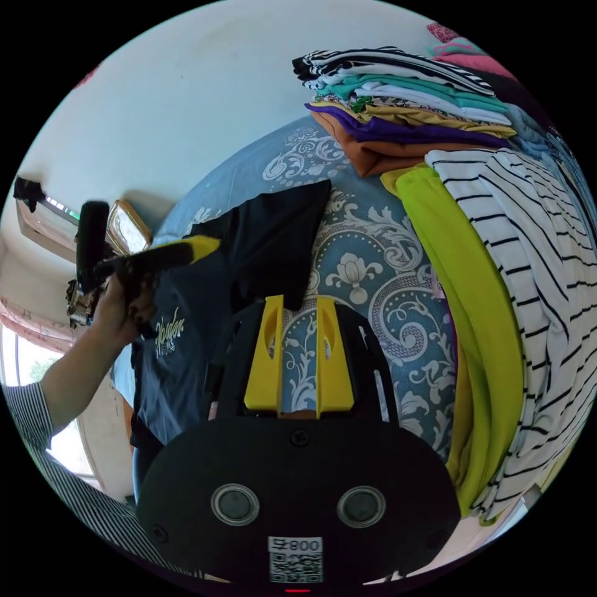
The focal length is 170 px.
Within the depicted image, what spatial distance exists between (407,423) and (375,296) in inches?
5.91

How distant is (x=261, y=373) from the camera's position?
6.9cm

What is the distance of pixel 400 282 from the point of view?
0.617 feet

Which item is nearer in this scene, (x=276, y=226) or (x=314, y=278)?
(x=314, y=278)

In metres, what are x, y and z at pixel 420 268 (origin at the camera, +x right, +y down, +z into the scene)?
(0.144, -0.042, 0.179)

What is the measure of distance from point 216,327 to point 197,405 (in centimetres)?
16.0

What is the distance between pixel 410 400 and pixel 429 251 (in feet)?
0.503

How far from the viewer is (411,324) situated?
17.0cm

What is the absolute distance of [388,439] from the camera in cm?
4.2

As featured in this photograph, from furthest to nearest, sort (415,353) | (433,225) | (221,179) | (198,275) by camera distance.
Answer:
(221,179) → (198,275) → (415,353) → (433,225)

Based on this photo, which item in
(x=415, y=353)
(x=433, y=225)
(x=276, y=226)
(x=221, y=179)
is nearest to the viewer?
(x=433, y=225)

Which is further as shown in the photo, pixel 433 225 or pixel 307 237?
pixel 307 237

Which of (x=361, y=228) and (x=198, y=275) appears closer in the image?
(x=361, y=228)

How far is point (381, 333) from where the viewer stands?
0.602 ft

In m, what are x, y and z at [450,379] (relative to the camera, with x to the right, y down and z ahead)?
(0.159, 0.080, 0.133)

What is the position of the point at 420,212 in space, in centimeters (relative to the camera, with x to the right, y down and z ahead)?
(12.1, -9.2, 13.8)

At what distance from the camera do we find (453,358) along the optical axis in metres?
0.138

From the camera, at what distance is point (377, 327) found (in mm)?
187

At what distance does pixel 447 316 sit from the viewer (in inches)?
6.03

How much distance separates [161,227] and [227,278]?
0.953m

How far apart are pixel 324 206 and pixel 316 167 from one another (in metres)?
0.143

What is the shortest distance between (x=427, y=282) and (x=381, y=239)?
8.2 centimetres

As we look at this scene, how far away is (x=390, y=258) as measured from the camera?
0.656 feet
